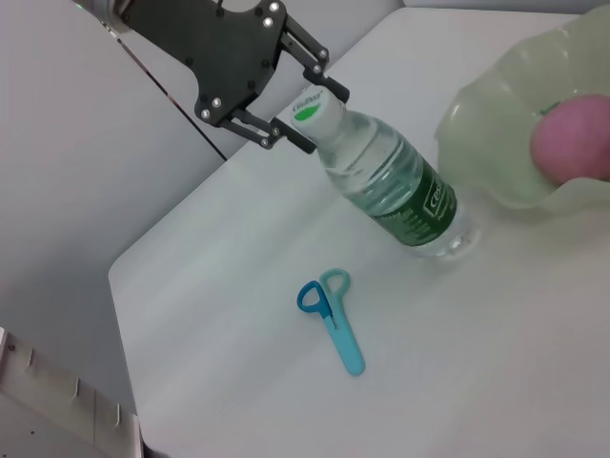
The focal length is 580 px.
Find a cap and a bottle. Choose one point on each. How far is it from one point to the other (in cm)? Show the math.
Cap: pixel (318, 112), depth: about 36.5 cm
Bottle: pixel (372, 164), depth: about 38.7 cm
Difference across the image: about 4.7 cm
Depth difference = 38.7 - 36.5 = 2.2 cm
Distance = sqrt(difference across the image^2 + depth difference^2) = sqrt(4.7^2 + 2.2^2) = 5.2 cm
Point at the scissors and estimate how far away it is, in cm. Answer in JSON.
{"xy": [329, 305], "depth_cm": 49.1}
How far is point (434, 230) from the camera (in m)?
0.432
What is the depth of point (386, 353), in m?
0.427
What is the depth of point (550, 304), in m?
0.375
